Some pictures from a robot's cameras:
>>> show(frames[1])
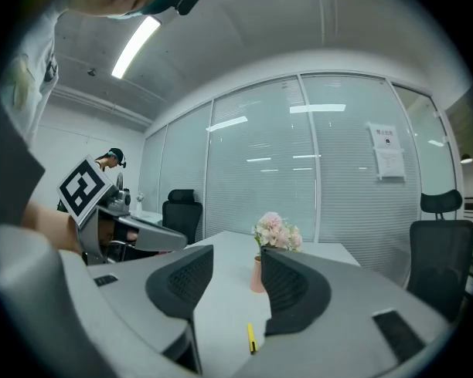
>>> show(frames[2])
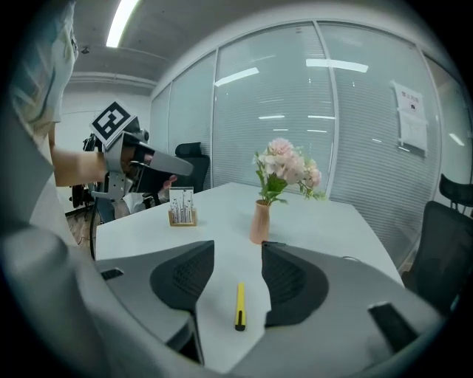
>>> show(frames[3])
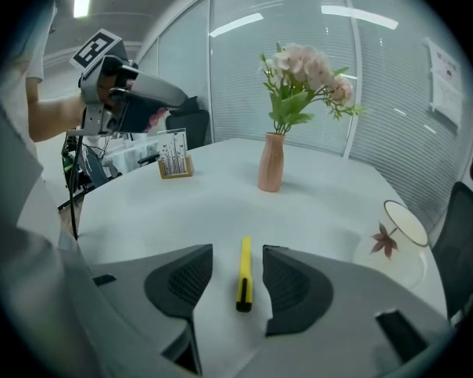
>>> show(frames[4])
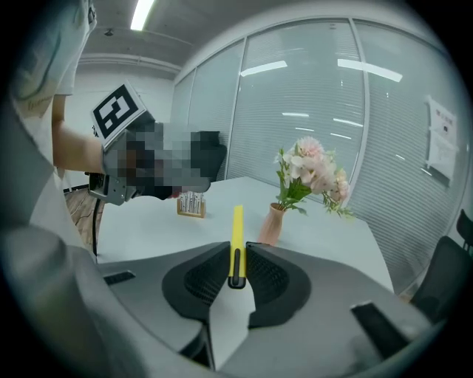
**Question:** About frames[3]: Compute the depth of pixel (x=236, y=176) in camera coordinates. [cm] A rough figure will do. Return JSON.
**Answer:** {"answer_cm": 35}

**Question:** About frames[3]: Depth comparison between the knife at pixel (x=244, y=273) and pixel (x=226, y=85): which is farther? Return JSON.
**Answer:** {"answer": "pixel (x=226, y=85)"}

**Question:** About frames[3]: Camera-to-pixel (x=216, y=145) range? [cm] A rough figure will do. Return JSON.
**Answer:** {"answer_cm": 70}

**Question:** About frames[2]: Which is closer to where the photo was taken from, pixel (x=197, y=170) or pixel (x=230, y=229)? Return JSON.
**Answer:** {"answer": "pixel (x=230, y=229)"}

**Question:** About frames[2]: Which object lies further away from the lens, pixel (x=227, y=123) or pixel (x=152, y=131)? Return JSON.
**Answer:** {"answer": "pixel (x=152, y=131)"}

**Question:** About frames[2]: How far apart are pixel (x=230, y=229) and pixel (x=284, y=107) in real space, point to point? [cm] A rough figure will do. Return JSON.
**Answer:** {"answer_cm": 90}

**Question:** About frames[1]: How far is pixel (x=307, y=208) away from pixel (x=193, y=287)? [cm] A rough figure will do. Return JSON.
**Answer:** {"answer_cm": 95}

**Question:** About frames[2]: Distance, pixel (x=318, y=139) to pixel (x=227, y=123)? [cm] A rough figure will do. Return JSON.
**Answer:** {"answer_cm": 81}

